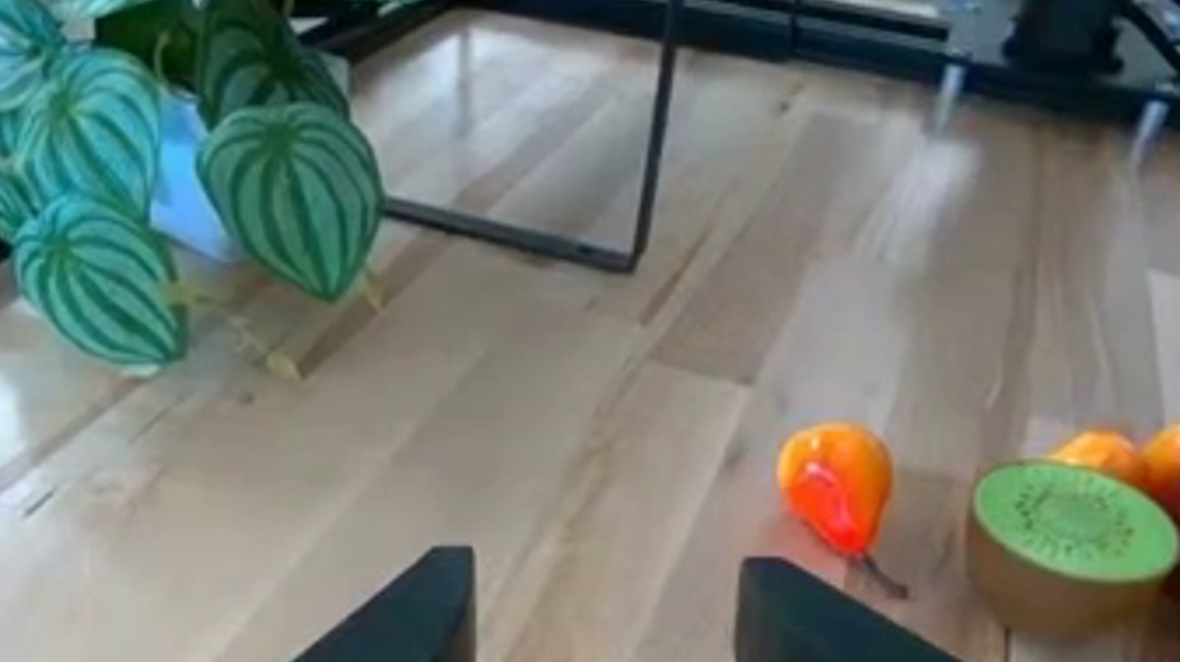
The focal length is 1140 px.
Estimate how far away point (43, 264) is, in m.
0.344
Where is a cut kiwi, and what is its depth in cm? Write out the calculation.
Location: (1073, 537)
Opposite edges: (968, 549), (1178, 549)
Size in pixels = 1178 - 968 = 210 px
Real size ≈ 4.9 cm
Depth = focal length × real size / size in pixels = 1140 × 4.9 / 210 = 26.6 cm
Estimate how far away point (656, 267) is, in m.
0.459
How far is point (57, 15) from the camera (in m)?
0.372
